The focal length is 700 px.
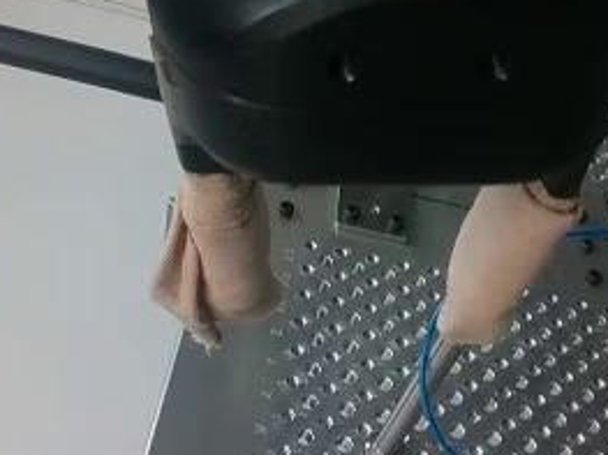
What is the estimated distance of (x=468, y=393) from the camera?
0.388 m

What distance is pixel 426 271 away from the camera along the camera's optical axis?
0.447 metres

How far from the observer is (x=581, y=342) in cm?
43.0

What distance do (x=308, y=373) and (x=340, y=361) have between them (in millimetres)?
21

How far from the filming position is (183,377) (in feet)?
1.180

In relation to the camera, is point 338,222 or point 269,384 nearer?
point 269,384

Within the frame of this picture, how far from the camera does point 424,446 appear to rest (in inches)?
14.15

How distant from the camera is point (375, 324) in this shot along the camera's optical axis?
1.342 feet

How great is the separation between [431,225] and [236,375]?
18.3 cm

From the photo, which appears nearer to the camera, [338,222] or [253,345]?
[253,345]

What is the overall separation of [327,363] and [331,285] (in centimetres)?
5.7

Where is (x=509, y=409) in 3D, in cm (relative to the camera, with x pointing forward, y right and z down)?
(38.6, 11.5, 10.2)

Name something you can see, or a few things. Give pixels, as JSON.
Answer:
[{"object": "blue cable", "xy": [426, 382]}]

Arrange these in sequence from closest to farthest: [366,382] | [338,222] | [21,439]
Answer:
[21,439] → [366,382] → [338,222]

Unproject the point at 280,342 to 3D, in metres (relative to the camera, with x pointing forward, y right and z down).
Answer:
(0.386, -0.013, 0.064)

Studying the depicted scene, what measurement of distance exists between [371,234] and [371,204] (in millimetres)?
26

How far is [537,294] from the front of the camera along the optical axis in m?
0.452

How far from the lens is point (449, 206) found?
49.4 centimetres
